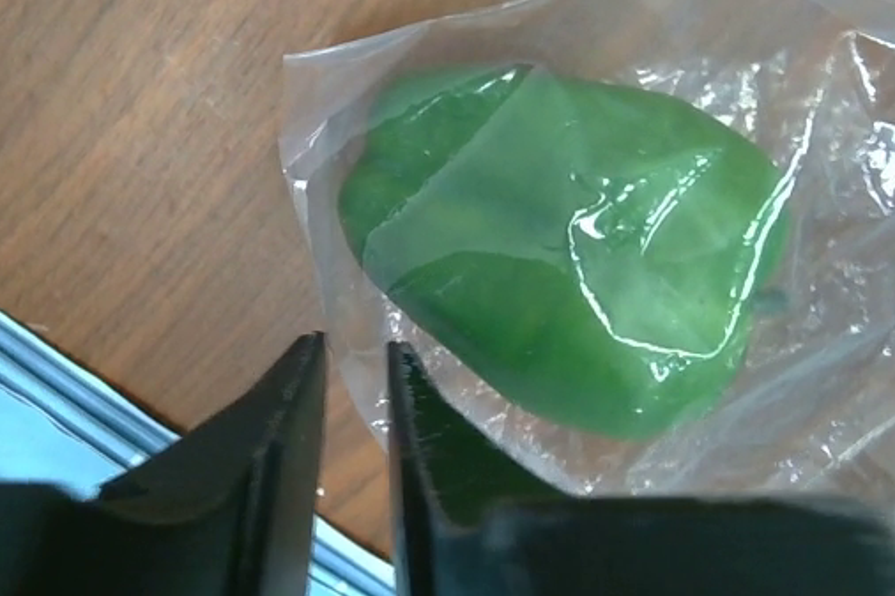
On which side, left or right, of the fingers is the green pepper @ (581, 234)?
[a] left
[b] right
[b]
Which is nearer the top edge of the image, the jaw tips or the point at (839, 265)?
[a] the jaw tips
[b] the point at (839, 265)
[b]
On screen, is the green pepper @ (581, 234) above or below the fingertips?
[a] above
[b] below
[a]
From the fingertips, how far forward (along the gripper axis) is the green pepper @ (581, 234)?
0.4 inches.
